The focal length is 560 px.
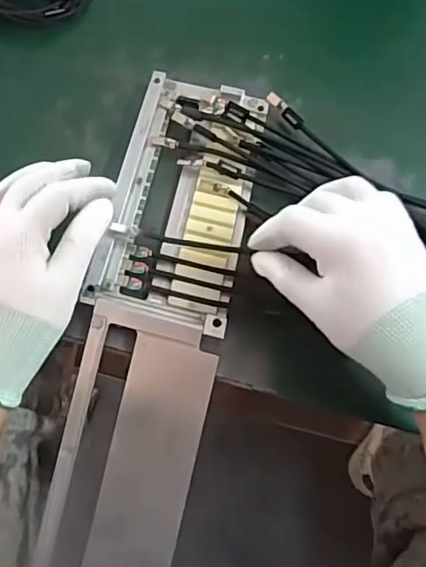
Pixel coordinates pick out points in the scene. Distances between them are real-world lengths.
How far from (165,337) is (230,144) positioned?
0.502 ft

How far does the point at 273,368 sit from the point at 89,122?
23.9 centimetres

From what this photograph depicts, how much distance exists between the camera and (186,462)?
0.383 meters

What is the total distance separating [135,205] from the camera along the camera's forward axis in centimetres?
40.5

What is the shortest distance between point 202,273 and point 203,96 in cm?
15.3

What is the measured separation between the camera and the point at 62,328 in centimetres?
34.3

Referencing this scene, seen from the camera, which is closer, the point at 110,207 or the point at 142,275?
the point at 110,207

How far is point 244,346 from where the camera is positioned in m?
0.393

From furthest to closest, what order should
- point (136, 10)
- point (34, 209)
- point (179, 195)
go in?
1. point (136, 10)
2. point (179, 195)
3. point (34, 209)

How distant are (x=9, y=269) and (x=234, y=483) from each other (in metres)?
0.768

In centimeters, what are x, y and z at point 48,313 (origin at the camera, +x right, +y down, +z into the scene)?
(-10.0, 1.7, 33.2)

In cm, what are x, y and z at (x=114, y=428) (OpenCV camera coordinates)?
(-6.8, 9.3, 38.6)

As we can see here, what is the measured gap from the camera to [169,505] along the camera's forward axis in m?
0.385

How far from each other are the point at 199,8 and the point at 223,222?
24.4 cm

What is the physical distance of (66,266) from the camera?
0.341 m

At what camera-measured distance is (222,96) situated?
1.436 ft

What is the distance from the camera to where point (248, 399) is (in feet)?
3.300

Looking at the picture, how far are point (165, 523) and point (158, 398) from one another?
77mm

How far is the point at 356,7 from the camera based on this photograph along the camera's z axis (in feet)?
1.942

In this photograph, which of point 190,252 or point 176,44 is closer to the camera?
point 190,252

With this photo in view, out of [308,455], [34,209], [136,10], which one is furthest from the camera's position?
[308,455]

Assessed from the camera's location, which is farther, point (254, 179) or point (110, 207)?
point (254, 179)

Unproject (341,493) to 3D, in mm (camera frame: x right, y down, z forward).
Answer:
(188, 311, 956)
